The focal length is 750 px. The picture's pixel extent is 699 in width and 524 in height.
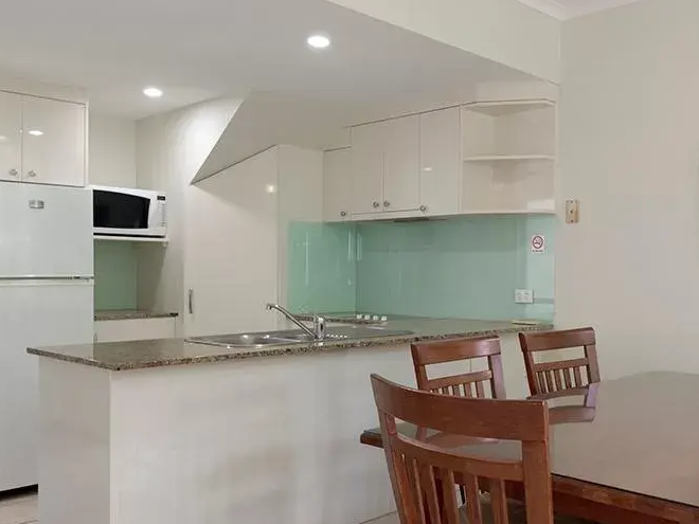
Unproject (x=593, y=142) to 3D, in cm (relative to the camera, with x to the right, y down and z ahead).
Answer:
(127, -62, 373)

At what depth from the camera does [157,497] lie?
2552 mm

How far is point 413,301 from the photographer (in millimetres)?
4877

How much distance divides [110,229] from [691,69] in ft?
10.9

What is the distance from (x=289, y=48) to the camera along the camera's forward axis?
3.37 meters

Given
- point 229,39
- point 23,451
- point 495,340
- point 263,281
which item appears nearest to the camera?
point 495,340

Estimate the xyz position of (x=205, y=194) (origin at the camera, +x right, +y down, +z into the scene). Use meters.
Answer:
(-0.89, -0.43, 4.89)

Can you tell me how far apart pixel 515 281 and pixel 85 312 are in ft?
7.75

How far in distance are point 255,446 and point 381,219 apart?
2149 mm

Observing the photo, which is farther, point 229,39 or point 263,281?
point 263,281

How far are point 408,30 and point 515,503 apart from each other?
194 cm

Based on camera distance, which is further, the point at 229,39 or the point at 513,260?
the point at 513,260

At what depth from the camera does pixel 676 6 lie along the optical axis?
3378mm

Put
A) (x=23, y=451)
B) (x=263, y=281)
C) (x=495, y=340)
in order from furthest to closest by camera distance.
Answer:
1. (x=263, y=281)
2. (x=23, y=451)
3. (x=495, y=340)

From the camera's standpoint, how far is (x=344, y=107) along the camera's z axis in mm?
4518

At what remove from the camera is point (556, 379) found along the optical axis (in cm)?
270

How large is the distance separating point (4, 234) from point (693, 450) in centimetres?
337

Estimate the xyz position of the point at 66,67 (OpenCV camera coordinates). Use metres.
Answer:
(-1.37, -0.96, 3.83)

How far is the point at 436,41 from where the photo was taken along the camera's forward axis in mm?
3211

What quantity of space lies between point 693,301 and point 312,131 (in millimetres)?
2611

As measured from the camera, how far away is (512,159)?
3.99 m

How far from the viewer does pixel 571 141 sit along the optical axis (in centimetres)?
384
